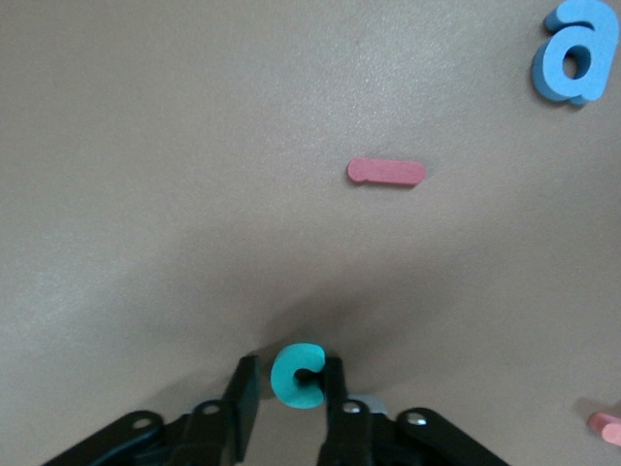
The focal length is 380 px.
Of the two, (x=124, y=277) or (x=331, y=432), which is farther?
(x=124, y=277)

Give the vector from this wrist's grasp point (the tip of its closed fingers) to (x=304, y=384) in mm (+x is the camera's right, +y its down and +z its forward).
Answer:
(7, -4, -17)

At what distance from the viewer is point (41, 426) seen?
16.3 cm

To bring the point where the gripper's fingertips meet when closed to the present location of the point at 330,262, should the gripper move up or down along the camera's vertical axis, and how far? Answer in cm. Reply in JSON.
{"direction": "up", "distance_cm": 5.2}

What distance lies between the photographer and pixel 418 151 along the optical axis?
145 mm

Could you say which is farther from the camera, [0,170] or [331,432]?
[0,170]

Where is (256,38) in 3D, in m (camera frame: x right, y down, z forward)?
(-0.022, -0.076, 0.142)

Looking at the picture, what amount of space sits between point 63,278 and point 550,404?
20.9 cm

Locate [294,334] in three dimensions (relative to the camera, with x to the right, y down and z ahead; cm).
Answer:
(-0.8, 4.0, 15.5)

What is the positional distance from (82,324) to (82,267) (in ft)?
0.081

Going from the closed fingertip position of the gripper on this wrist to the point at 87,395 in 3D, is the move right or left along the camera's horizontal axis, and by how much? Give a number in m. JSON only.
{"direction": "left", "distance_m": 0.087}

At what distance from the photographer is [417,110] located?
0.144 meters

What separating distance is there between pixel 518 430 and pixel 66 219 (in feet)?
0.679

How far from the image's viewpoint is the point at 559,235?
14.7 cm

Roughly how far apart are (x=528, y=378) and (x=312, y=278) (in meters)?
0.098

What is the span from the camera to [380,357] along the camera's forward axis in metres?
0.155

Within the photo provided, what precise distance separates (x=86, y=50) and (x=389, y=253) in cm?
14.2

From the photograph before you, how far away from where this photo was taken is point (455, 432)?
0.103m

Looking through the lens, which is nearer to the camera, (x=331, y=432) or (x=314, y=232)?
(x=331, y=432)

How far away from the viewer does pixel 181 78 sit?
145 millimetres

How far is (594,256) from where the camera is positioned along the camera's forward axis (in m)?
0.148

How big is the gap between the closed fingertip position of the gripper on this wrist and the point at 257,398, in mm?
16

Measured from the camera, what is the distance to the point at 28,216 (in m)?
0.153

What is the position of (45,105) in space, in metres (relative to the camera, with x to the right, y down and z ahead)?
(-0.106, -0.052, 0.147)

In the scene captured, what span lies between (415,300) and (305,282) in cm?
4.5
